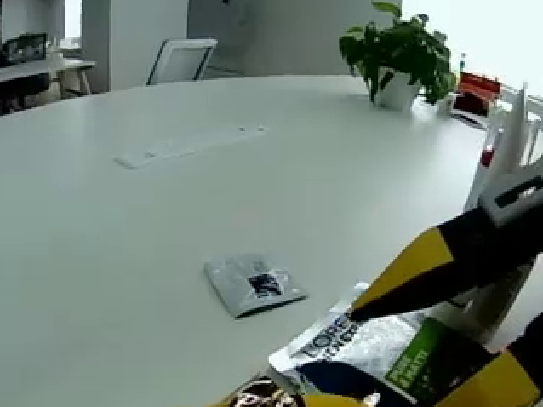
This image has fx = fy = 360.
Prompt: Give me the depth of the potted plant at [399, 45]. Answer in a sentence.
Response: From where the picture was taken, the potted plant at [399, 45] is about 93.7 centimeters away.

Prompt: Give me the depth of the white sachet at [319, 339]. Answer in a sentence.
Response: From where the picture was taken, the white sachet at [319, 339] is about 22.8 centimeters away.

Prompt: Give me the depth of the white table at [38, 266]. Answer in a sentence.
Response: From where the picture was taken, the white table at [38, 266] is about 26.3 centimeters away.

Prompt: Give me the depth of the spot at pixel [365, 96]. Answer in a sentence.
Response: From where the picture was taken, the spot at pixel [365, 96] is about 121.0 centimeters away.

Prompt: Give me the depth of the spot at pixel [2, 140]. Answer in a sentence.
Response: From where the picture was taken, the spot at pixel [2, 140] is about 55.9 centimeters away.

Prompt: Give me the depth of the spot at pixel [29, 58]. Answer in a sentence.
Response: From where the picture was taken, the spot at pixel [29, 58] is about 271.7 centimeters away.

